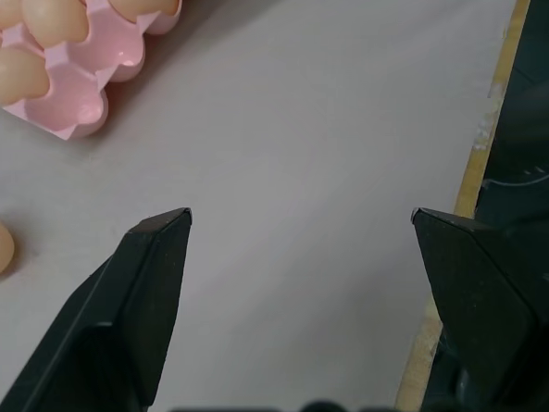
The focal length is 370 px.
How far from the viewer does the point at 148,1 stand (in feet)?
0.738

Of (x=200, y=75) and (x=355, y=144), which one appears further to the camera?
(x=200, y=75)

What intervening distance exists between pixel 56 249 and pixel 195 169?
0.092 m

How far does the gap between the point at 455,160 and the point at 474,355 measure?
5.59 inches

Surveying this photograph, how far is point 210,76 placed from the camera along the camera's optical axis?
24.1cm

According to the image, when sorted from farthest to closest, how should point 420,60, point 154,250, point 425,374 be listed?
point 420,60 → point 425,374 → point 154,250

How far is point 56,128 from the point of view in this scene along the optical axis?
0.223 m

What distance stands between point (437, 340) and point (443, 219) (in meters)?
0.095

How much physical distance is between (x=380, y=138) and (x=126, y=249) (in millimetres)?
167

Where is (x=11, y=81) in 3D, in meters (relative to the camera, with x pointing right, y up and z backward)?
(-0.160, 0.076, -0.217)

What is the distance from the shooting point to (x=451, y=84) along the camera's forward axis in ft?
0.698

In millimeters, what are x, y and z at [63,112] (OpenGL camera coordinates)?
(-135, 60, -230)

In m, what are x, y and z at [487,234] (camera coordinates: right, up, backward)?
(0.046, -0.006, -0.078)

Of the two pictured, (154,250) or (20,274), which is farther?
(20,274)

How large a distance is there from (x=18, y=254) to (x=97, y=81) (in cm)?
11.3

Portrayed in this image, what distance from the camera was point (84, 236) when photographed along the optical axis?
208 mm

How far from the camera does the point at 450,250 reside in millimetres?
86

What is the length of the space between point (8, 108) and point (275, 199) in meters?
0.174

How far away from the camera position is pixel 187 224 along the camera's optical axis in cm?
9.8

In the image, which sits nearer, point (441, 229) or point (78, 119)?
point (441, 229)

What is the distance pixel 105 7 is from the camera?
231mm

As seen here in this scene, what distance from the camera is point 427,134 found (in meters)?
0.203

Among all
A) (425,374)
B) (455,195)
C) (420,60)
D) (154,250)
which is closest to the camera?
(154,250)
